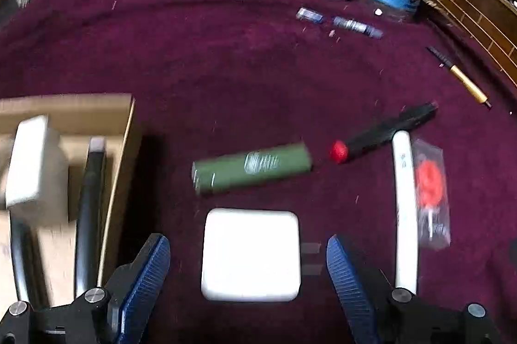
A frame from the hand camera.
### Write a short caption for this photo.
A gripper reaches over small objects scattered across a dark purple cloth.

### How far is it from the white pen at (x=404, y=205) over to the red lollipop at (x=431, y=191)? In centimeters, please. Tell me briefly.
I'd say 3.5 cm.

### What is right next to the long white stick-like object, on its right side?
A clear packet with something red inside is next to it.

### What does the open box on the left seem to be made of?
It seems to be made of cardboard.

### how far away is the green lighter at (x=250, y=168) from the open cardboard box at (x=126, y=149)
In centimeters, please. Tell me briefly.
Around 7.9 cm.

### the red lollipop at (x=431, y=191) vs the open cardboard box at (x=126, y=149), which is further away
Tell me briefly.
It would be the red lollipop.

